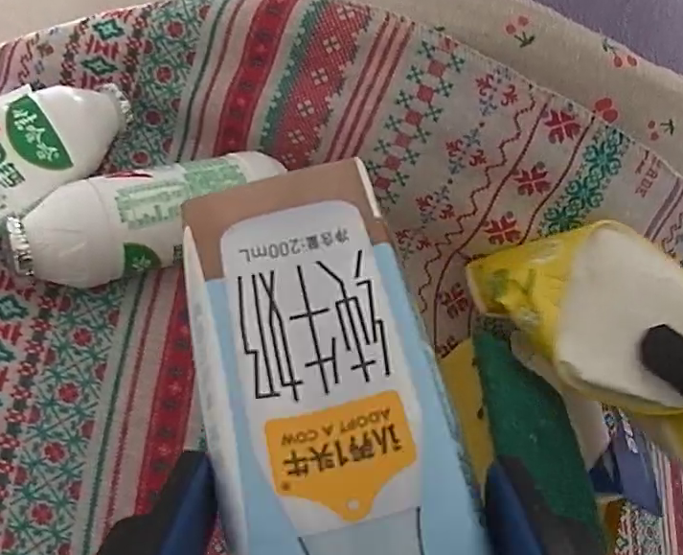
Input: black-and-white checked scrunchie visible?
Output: No
